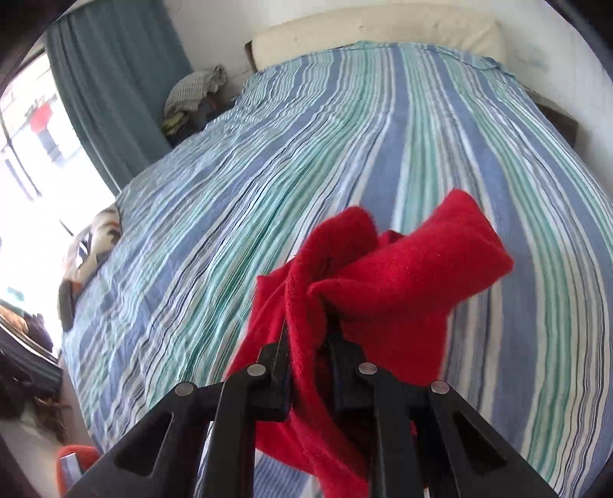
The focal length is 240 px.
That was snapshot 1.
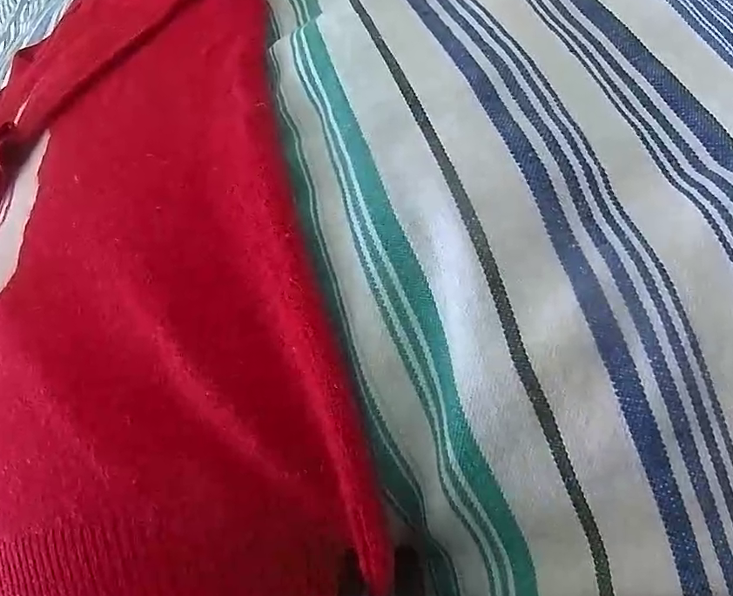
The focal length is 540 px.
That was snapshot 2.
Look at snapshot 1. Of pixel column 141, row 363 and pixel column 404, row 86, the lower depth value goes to pixel column 141, row 363.
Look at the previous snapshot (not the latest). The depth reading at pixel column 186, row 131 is 159.1 cm.
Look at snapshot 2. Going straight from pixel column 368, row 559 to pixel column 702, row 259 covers 8.5 cm.
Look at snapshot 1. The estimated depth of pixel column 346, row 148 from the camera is 46.8 cm.
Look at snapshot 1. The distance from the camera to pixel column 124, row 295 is 38.1 cm.
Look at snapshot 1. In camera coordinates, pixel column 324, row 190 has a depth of 38.4 cm.
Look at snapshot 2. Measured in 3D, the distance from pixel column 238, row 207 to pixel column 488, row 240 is 7.3 cm.
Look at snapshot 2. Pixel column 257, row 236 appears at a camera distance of 13.8 cm.
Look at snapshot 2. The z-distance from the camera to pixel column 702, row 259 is 8.2 cm.
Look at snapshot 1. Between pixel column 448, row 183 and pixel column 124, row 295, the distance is 64.3 cm.
